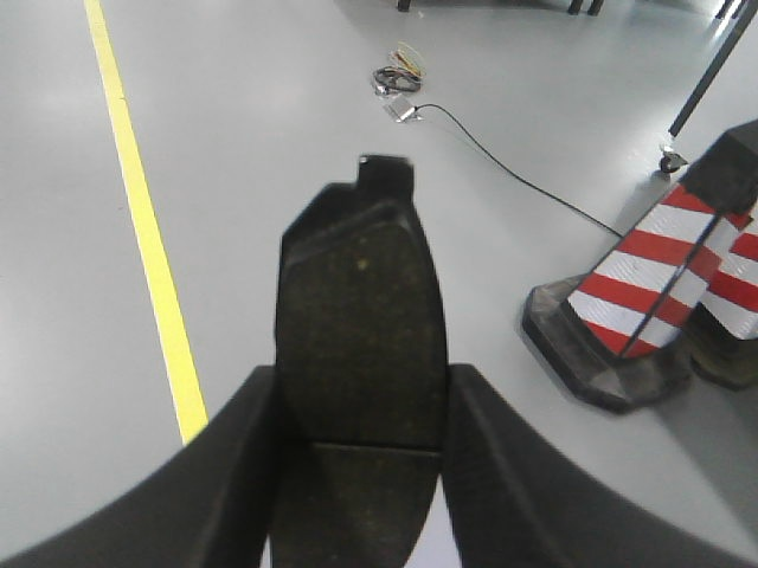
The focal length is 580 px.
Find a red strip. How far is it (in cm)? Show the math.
Position in the image: (601, 286)
Opposite edges: (583, 280), (653, 303)
Apparent span = √((653 − 583)² + (303 − 280)²) = 74 px
Real span ≈ 17.3 cm
Depth = focal length × real span / apparent span = 580 × 17.3 / 74 = 135.6 cm
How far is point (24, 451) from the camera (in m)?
1.077
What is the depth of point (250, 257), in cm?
152.8
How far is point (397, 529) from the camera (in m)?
0.121
